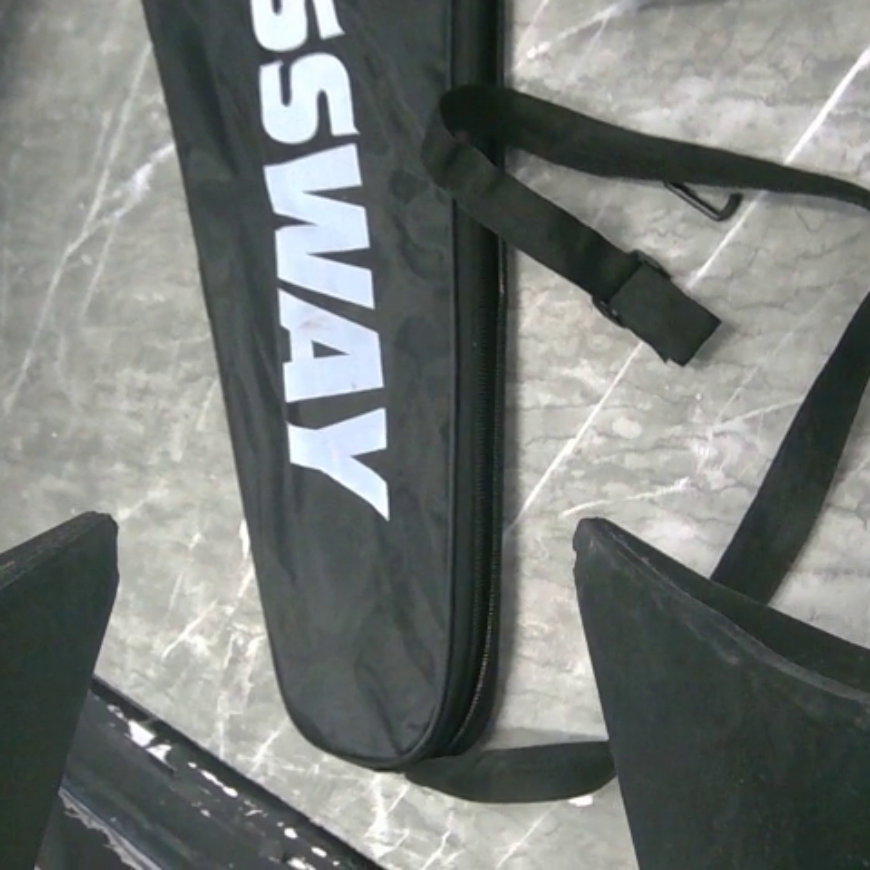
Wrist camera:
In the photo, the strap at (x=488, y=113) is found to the right of the gripper.
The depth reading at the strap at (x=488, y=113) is 0.280 metres.
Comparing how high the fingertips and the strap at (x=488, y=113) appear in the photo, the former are lower.
